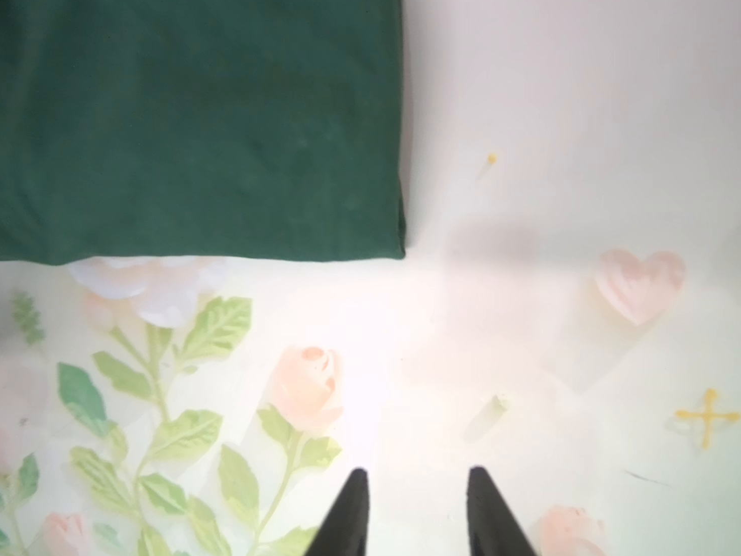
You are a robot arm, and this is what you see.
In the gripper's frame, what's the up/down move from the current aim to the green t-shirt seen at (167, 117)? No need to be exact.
Seen from the wrist camera, the green t-shirt seen at (167, 117) sits off the gripper axis vertically, at 8 centimetres up.

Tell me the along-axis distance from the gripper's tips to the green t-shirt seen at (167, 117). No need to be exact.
For the fingertips to be even with the green t-shirt seen at (167, 117), the arm must advance 14 centimetres.

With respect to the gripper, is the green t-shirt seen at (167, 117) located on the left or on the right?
Horizontally, the green t-shirt seen at (167, 117) is offset from the gripper to the left.

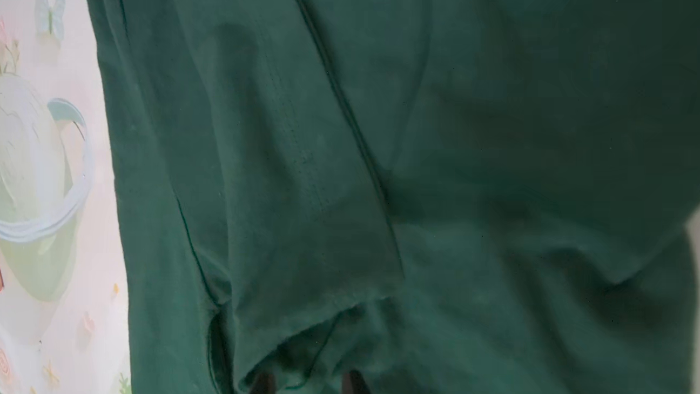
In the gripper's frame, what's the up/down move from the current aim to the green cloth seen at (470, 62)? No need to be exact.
Seen from the wrist camera, the green cloth seen at (470, 62) sits off the gripper axis vertically, at 7 centimetres up.

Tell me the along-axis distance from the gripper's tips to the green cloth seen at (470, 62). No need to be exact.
For the fingertips to be even with the green cloth seen at (470, 62), the arm must advance 6 centimetres.

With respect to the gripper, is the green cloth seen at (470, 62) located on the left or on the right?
Horizontally, the green cloth seen at (470, 62) is offset from the gripper to the right.

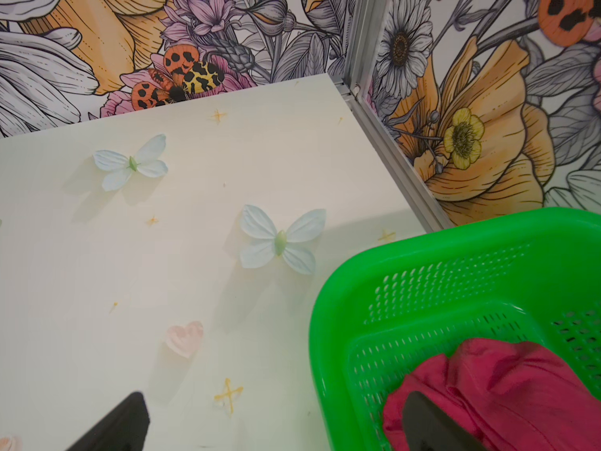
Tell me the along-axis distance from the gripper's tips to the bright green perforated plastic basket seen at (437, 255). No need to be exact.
For the fingertips to be even with the bright green perforated plastic basket seen at (437, 255), the arm must advance 11 centimetres.

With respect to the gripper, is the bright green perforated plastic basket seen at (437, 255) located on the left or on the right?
Horizontally, the bright green perforated plastic basket seen at (437, 255) is offset from the gripper to the right.

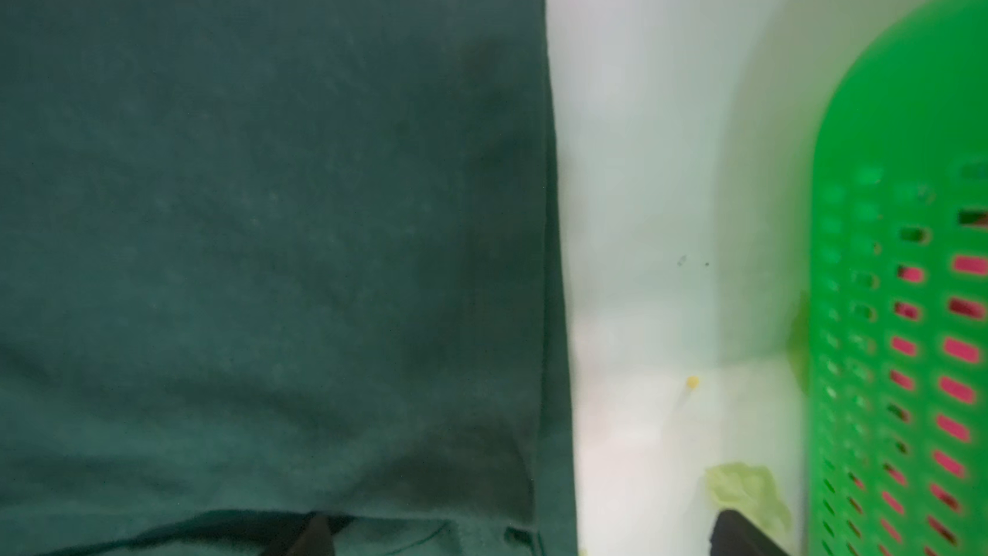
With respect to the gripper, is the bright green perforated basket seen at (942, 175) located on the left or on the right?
Horizontally, the bright green perforated basket seen at (942, 175) is offset from the gripper to the right.

